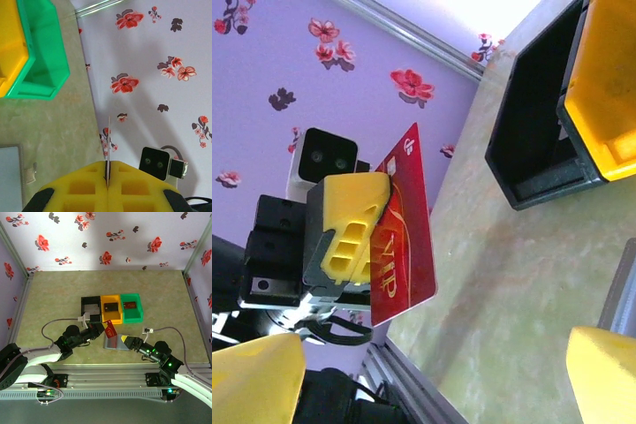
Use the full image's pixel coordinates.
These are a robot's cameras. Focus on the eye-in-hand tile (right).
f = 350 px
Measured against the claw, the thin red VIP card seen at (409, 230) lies left.
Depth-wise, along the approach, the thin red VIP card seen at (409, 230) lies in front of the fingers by 6 cm.
